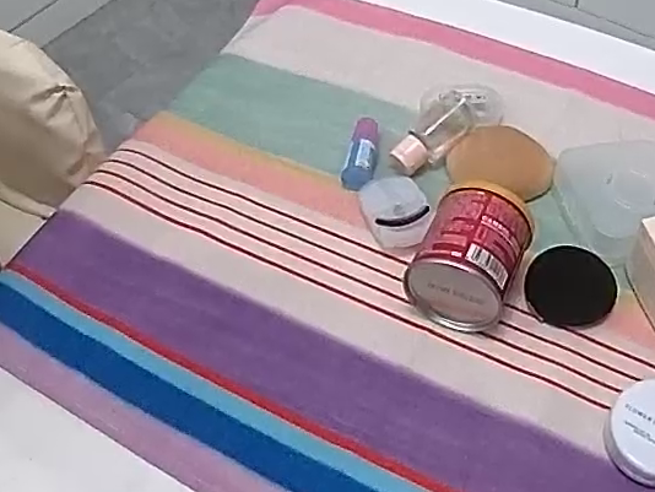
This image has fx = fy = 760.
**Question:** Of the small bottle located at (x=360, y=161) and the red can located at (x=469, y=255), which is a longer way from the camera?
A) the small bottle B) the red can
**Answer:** A)

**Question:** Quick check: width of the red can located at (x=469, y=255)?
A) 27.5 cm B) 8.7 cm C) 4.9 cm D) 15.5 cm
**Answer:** C)

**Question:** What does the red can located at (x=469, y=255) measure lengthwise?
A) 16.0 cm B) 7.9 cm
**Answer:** B)

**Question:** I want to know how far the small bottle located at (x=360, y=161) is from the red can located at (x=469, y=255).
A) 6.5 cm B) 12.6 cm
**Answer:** B)

